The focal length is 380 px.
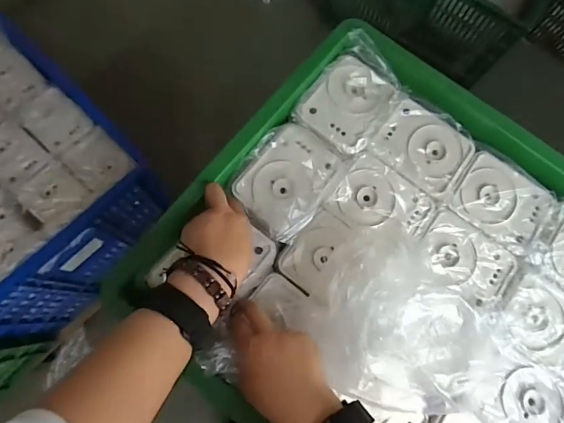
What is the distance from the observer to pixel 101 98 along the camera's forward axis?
1.339 meters

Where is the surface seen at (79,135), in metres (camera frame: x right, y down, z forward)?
(-0.396, -0.150, 0.771)

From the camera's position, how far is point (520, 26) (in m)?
1.017

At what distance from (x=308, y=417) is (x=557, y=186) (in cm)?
42.8

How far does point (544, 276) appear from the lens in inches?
17.94

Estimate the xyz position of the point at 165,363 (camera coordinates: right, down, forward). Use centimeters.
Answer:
(-9.2, 12.1, 31.0)

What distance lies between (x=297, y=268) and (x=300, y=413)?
6.79 inches

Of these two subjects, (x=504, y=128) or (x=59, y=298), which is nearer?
(x=504, y=128)

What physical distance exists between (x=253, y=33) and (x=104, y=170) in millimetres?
882

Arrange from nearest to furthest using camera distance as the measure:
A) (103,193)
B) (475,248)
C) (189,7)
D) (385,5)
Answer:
1. (475,248)
2. (103,193)
3. (385,5)
4. (189,7)

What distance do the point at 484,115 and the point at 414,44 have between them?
86.1cm

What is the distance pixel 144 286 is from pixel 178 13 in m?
1.253

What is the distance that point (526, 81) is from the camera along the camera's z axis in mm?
1566

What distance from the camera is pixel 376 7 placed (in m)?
1.233

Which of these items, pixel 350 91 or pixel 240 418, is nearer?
pixel 240 418

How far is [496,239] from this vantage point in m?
0.472

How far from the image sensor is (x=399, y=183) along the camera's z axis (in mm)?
487

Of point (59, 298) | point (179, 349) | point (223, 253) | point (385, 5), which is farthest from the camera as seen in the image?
point (385, 5)

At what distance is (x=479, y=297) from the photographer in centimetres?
46.1

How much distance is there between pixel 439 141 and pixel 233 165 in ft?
0.888

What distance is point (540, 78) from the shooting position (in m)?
1.507

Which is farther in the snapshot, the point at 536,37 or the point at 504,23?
the point at 536,37

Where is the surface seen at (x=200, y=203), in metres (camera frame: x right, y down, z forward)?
(-0.090, -0.009, 0.431)
